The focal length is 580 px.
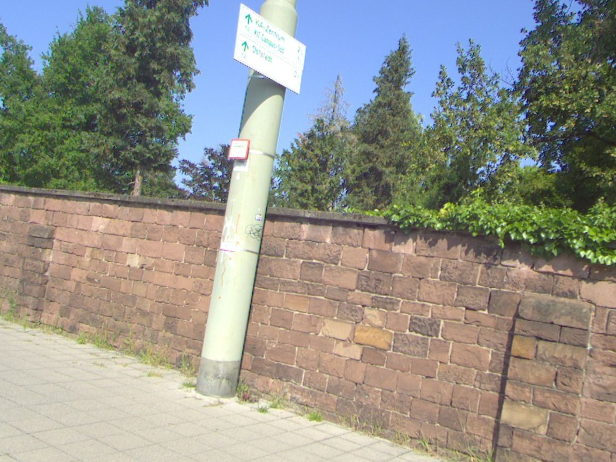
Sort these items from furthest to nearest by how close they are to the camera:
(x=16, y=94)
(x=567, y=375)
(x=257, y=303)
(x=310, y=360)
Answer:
(x=16, y=94), (x=257, y=303), (x=310, y=360), (x=567, y=375)

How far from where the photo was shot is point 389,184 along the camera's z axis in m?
29.1

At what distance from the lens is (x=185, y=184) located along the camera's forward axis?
64.6 metres

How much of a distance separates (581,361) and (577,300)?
0.48 meters

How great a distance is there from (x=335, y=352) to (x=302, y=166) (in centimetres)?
2244

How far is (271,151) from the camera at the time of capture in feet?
19.7

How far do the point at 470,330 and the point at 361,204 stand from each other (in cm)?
2167

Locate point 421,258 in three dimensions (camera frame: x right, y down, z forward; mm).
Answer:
(1048, 245, 5243)

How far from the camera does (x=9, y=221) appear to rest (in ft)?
30.8

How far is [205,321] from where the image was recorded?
21.8 ft

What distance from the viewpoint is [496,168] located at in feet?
39.1

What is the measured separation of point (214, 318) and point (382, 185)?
2462cm

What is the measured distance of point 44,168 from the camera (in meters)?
37.7

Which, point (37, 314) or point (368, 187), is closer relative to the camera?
point (37, 314)

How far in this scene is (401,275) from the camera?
5.31 m

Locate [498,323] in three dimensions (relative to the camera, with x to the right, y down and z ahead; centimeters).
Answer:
(159, 74, 469)

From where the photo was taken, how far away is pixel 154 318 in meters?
7.15

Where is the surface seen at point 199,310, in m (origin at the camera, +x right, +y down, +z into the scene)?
(-1.25, 0.89, 6.72)

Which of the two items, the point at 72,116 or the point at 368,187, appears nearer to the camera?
the point at 368,187

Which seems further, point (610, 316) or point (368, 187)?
point (368, 187)

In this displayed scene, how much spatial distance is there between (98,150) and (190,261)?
11.2 m

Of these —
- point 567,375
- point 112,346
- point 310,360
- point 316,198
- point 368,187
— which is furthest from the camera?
point 368,187

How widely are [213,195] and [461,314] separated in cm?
5817
